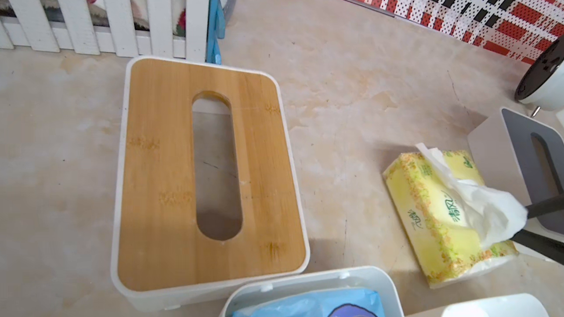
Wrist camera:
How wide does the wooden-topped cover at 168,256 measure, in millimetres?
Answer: 116
